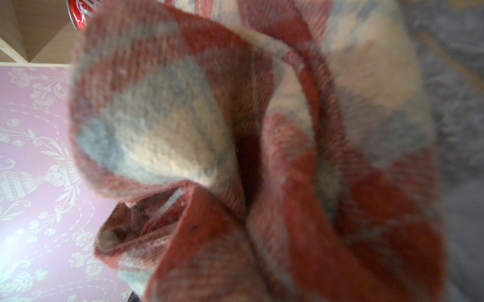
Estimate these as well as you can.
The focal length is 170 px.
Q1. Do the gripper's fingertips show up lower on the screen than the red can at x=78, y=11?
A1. Yes.

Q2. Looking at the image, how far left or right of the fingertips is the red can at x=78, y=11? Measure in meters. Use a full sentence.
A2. I need to move sideways to line up with the red can at x=78, y=11, and the move is 0.237 meters to the left.

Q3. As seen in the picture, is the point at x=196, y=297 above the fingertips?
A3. No.

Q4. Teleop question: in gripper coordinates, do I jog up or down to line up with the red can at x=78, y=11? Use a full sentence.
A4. To aim directly at the red can at x=78, y=11, the end effector must shift, in its own frame, up.

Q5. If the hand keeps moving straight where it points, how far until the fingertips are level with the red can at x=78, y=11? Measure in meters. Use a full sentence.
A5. Only counting the approach direction, the red can at x=78, y=11 is forward of the fingertip plane by 0.234 meters.

